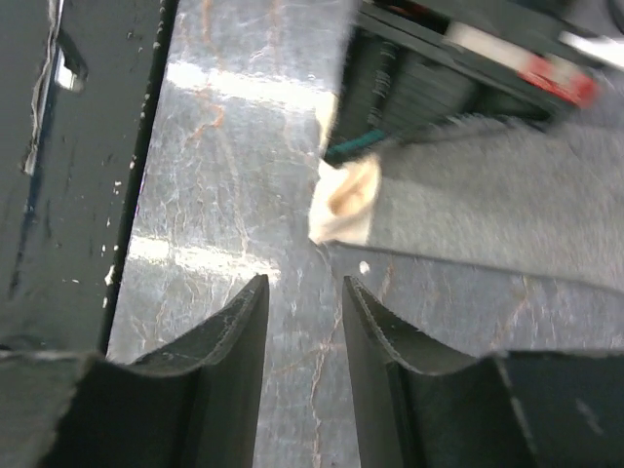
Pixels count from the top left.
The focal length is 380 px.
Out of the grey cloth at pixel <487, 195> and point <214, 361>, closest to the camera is point <214, 361>.
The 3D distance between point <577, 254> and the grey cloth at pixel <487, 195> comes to 2.7 inches.
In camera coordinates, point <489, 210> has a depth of 9.4 inches.
